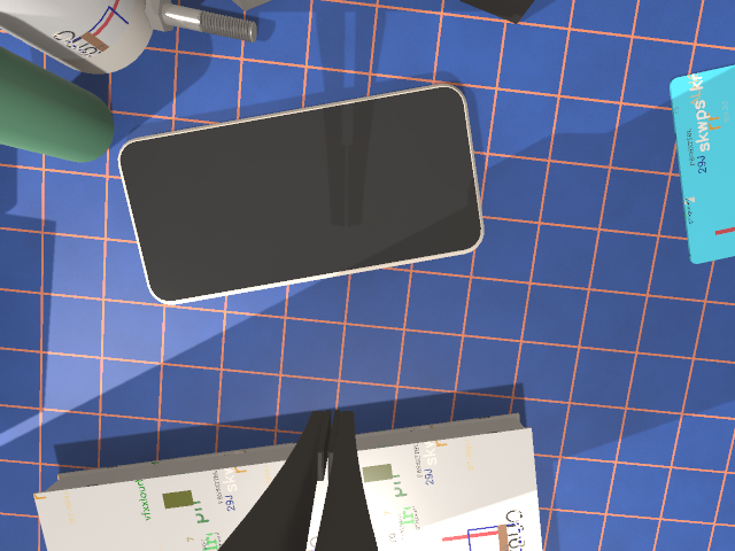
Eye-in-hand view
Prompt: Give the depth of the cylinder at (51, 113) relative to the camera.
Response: Around 13.9 cm.

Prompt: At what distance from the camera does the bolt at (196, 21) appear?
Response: Around 16.0 cm.

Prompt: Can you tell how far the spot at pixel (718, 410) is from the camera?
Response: Around 19.3 cm.

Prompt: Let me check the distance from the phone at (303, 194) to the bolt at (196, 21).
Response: Around 8.2 cm.

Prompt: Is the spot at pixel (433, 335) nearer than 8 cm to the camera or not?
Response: No.

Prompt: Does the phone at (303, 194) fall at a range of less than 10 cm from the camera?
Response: No.

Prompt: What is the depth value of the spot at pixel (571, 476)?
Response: Around 19.6 cm.

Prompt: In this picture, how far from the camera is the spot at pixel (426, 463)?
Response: Around 17.8 cm.

